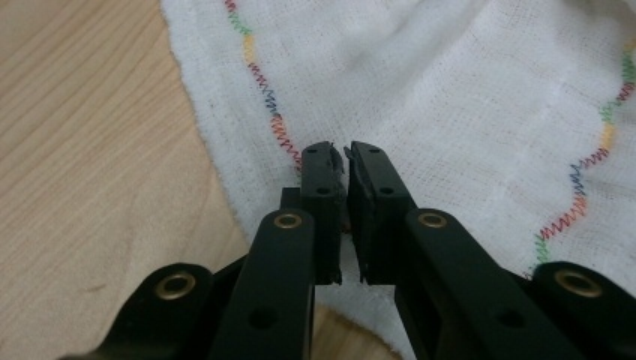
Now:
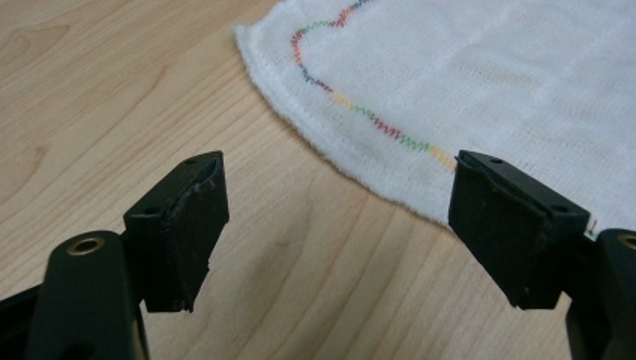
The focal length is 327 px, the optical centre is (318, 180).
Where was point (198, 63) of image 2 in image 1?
out of view
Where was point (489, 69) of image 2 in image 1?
[355, 25]
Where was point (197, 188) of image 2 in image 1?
on the gripper
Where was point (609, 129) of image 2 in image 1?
[490, 85]
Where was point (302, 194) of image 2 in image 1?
[118, 220]
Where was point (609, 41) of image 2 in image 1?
out of view
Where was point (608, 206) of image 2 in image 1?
[484, 180]
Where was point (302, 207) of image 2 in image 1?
[119, 238]
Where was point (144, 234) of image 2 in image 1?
on the gripper
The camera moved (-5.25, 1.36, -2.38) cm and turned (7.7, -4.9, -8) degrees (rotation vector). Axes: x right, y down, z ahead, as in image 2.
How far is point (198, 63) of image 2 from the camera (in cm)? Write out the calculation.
In image 1: out of view, so can't triangulate
Depth by eye ≈ 16.4 cm
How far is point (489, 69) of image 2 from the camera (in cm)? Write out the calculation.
In image 1: (355, 25)
Lens distortion: small
Without the rotation = (355, 25) rotated by (-7.7, 4.9, 8) degrees = (399, 82)
Shift in x = 399 - 489 = -90 px
Pixels from centre = 399 - 318 = 81 px
Depth = (focal length × move right - pixels from centre × move ahead) / shift = (327 × (-5.25) - 81 × (-2.38)) / (-90) = (-1716.75 - (-192.78)) / (-90) = -1523.97 / (-90) = 16.9 cm
